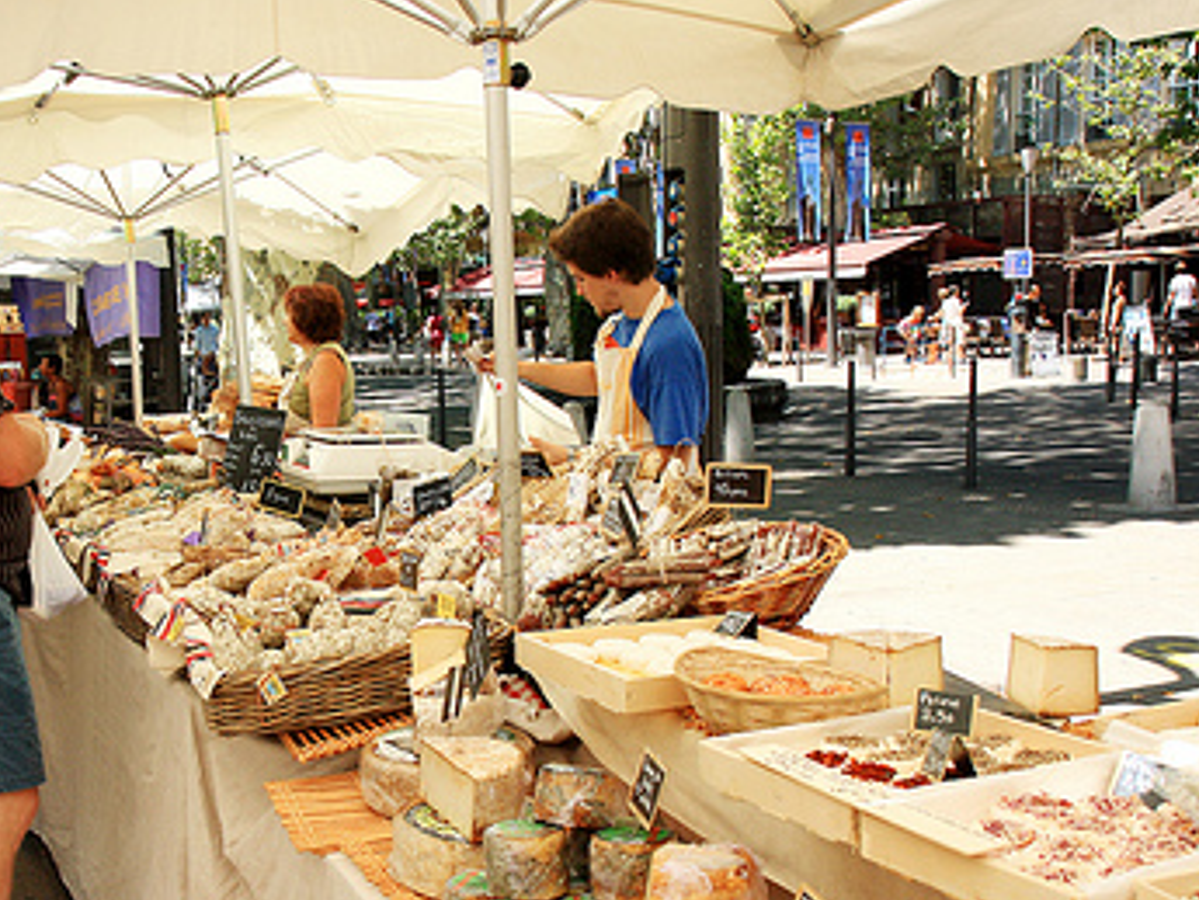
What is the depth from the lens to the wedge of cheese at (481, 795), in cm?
217.8
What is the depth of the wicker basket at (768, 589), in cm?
270.3
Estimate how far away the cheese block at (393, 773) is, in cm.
249.6
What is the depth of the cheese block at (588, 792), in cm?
202.5
